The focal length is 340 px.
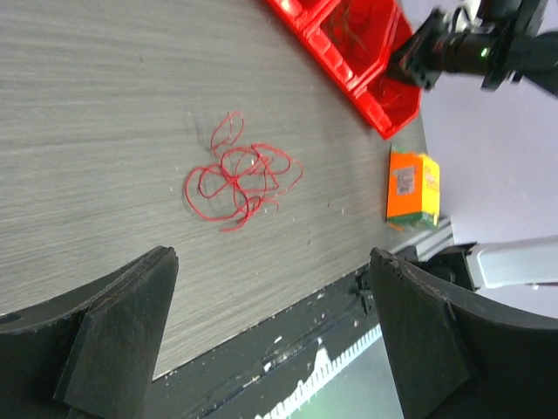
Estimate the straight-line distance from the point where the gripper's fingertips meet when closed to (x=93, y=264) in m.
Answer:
0.214

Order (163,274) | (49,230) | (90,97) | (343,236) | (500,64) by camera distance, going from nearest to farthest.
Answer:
(163,274) < (49,230) < (90,97) < (500,64) < (343,236)

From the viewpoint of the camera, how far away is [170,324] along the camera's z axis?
0.335m

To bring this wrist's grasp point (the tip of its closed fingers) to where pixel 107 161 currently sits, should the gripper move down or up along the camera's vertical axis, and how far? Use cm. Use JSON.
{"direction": "up", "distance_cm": 6.3}

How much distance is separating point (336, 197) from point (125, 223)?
1.038 ft

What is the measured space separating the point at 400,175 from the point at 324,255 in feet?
0.778

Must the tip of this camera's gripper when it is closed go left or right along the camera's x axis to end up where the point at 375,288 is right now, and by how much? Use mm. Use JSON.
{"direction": "right", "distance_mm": 42}

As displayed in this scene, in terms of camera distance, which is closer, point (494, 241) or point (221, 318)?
point (221, 318)

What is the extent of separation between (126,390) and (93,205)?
0.778 feet

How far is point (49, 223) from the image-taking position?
273 millimetres

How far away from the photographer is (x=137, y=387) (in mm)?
106

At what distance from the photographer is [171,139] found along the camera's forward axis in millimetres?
350

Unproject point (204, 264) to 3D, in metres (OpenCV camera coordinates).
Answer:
(-0.080, 0.057, 0.365)

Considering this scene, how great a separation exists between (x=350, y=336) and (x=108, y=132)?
0.431 metres

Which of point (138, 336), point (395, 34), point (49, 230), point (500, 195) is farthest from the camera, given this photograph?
point (500, 195)

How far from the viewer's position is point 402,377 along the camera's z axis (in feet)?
0.360

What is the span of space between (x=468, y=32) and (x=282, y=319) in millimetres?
453

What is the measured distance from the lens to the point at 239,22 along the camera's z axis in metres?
0.424

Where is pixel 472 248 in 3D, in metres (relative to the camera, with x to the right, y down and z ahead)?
(0.286, 0.055, 0.505)

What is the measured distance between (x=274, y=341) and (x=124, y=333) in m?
0.352

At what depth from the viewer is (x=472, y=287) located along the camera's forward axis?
1.598ft

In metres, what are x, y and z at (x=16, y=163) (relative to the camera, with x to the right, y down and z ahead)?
(-0.203, -0.037, 0.261)

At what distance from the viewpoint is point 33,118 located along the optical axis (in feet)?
0.889

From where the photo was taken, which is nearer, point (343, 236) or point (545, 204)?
point (343, 236)

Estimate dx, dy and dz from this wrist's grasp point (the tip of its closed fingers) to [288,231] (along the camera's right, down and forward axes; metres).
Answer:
(0.014, 0.009, 0.305)

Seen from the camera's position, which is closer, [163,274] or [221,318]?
[163,274]

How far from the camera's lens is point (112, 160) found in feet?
1.016
